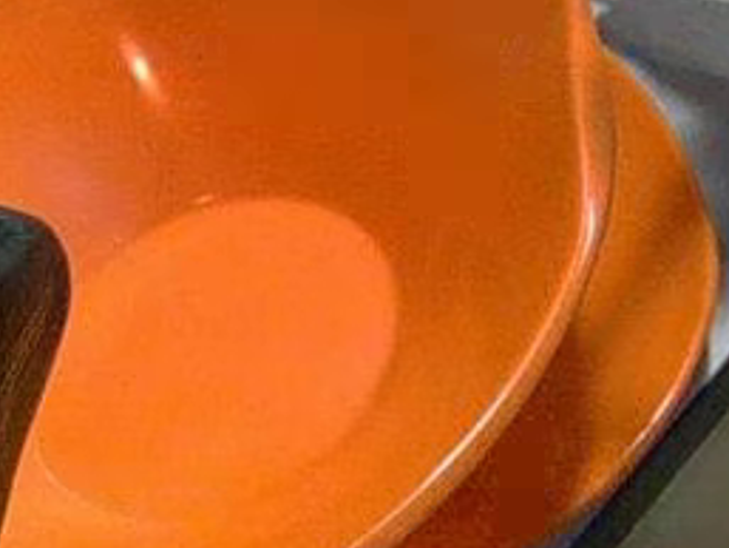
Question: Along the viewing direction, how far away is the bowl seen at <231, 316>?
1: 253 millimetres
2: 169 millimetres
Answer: 1

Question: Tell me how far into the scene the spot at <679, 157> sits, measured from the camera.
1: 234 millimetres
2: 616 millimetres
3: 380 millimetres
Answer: 1

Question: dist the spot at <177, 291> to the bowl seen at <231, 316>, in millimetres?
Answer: 18 millimetres.

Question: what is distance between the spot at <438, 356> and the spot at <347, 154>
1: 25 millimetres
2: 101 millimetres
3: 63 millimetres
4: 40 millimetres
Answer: 3

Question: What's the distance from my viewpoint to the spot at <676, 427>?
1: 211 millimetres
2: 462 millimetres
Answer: 1

